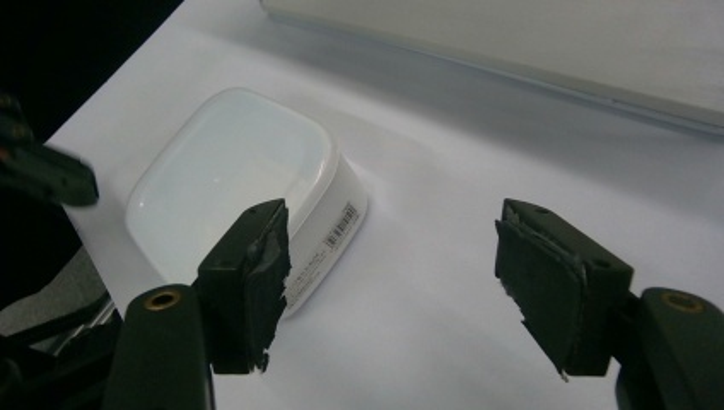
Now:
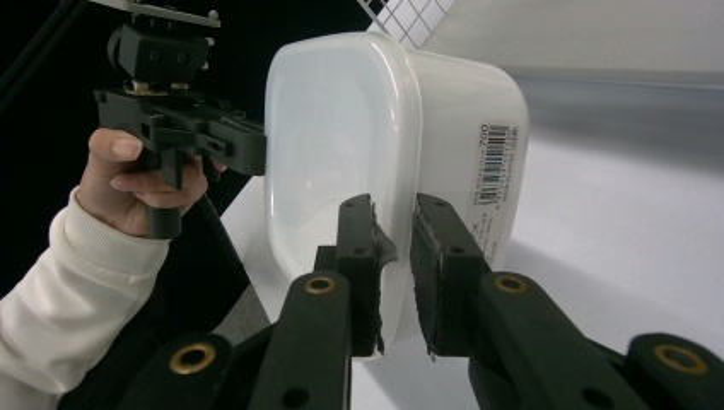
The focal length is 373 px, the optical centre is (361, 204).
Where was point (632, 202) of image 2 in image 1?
[424, 156]
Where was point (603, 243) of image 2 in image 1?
[400, 189]
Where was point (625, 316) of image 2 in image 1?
[406, 246]
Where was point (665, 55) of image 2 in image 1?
[460, 37]
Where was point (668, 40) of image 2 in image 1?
[464, 25]
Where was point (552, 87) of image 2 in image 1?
[383, 51]
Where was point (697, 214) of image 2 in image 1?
[462, 168]
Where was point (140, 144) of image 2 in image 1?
out of view
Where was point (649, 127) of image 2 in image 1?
[445, 96]
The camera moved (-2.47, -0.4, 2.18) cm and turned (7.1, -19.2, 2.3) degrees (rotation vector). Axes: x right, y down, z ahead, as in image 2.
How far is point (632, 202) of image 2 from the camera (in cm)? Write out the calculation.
Match in image 1: (424, 156)
Lens distortion: small
Corrected for the turn = (424, 156) rotated by (-7.1, 19.2, -2.3) degrees = (563, 194)
Parallax in x = 563 − 632 = -69 px
Pixels from centre = 563 − 361 = 202 px
Depth = (focal length × move right − pixels from centre × move ahead) ÷ parallax = (373 × (-2.47) − 202 × 2.18) ÷ (-69) = (-921.31 − 440.36) ÷ (-69) = -1361.67 ÷ (-69) = 19.7 cm
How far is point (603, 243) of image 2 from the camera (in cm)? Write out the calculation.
Match in image 1: (400, 189)
Lens distortion: small
Corrected for the turn = (400, 189) rotated by (-7.1, 19.2, -2.3) degrees = (537, 232)
Parallax in x = 537 − 603 = -66 px
Pixels from centre = 537 − 361 = 176 px
Depth = (focal length × move right − pixels from centre × move ahead) ÷ parallax = (373 × (-2.47) − 176 × 2.18) ÷ (-66) = (-921.31 − 383.68) ÷ (-66) = -1304.99 ÷ (-66) = 19.8 cm
